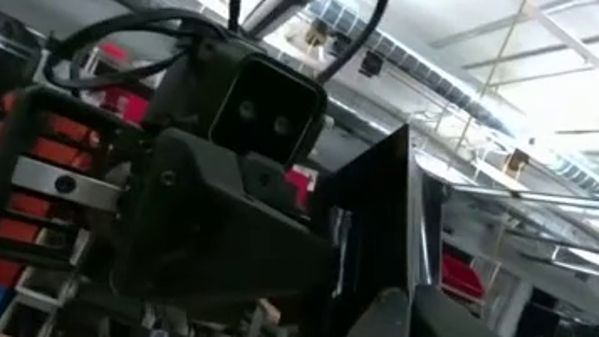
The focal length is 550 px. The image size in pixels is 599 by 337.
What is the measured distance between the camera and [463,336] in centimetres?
7.7

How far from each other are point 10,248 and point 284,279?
93 millimetres

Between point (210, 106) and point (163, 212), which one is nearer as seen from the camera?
point (163, 212)

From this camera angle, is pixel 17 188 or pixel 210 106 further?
pixel 210 106

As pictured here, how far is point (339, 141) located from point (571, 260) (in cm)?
231.8

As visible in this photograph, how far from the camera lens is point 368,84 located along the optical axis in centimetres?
471.4

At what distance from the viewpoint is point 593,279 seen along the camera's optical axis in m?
4.403

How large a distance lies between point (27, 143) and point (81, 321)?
420 mm

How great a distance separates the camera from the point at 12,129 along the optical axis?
0.185 meters

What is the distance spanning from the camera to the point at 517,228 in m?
4.632

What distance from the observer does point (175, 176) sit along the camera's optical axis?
0.189 metres

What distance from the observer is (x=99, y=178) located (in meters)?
0.200

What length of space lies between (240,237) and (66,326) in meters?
0.480

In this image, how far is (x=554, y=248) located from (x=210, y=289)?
16.258 ft

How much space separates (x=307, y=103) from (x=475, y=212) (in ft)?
15.633

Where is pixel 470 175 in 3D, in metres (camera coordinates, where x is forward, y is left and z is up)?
(4.726, -1.532, -0.061)

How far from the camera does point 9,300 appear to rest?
1.997 metres

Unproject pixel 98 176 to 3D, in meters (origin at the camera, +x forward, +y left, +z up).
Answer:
(0.200, 0.071, -0.003)

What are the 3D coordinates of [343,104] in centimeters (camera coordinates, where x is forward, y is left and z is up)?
(476.9, -39.3, 54.7)

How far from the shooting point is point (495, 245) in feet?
15.155
